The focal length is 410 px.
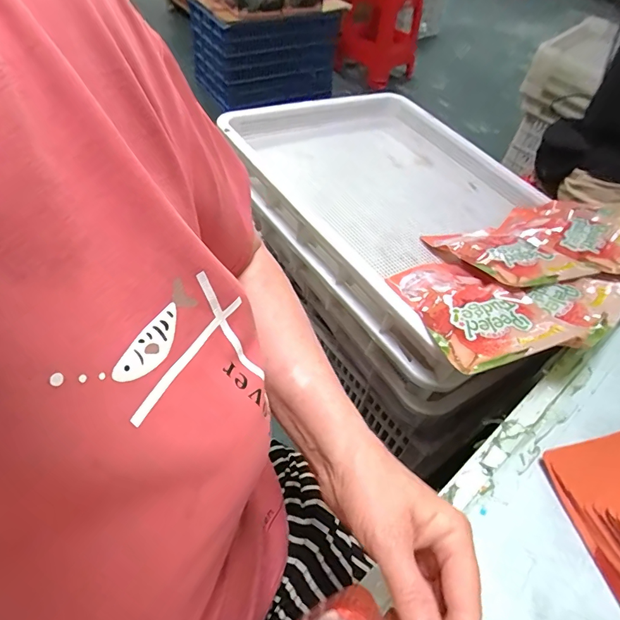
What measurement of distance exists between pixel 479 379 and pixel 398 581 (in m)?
0.39

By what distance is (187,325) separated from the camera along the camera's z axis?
0.21 meters

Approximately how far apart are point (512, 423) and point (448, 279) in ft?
0.65

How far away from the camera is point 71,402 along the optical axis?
160 millimetres

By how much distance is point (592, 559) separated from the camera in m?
0.38

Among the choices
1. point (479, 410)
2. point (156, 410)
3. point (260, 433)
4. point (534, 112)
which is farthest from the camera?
point (534, 112)

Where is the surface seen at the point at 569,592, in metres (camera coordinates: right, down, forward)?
(0.228, 0.249, 0.362)

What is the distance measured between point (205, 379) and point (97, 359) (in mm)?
58

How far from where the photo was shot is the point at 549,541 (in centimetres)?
38.7

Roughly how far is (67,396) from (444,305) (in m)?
0.44

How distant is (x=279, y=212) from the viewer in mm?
699

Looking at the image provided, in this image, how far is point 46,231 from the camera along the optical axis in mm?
154

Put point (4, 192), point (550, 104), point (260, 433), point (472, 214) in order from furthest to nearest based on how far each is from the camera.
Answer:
point (550, 104), point (472, 214), point (260, 433), point (4, 192)

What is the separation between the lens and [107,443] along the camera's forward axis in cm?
16.8

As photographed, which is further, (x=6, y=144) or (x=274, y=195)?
(x=274, y=195)

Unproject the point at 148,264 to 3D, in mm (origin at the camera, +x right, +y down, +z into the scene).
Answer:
(-74, -21, 187)

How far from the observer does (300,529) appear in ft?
1.47

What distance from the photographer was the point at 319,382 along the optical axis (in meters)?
0.32

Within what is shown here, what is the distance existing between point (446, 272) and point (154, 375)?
18.67 inches

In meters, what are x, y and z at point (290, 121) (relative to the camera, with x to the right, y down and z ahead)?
(-0.041, -0.387, 0.842)

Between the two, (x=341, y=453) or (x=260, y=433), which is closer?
(x=260, y=433)

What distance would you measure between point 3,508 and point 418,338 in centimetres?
43.1

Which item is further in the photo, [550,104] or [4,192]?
[550,104]
